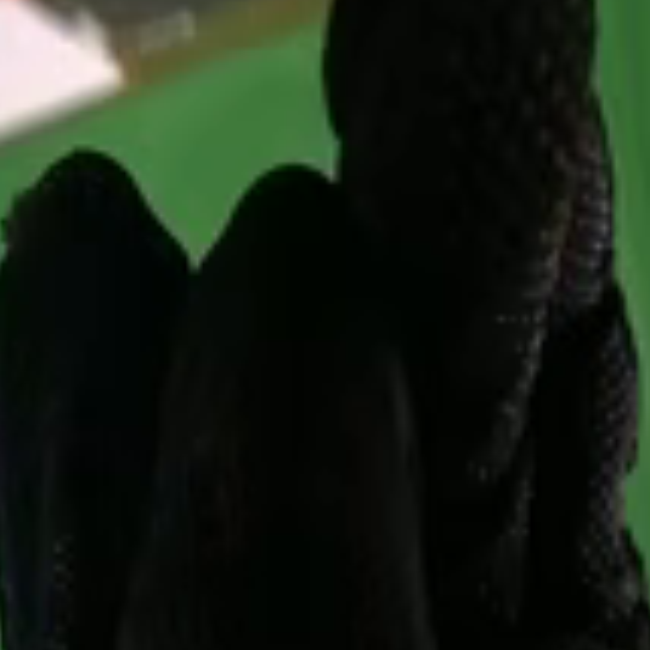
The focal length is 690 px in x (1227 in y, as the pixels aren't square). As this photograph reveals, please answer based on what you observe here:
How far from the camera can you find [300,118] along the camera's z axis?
128.4 cm

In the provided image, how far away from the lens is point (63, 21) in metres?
0.236

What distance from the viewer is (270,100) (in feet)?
4.176

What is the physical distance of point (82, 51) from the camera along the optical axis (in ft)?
0.914

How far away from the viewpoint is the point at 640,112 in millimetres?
1309
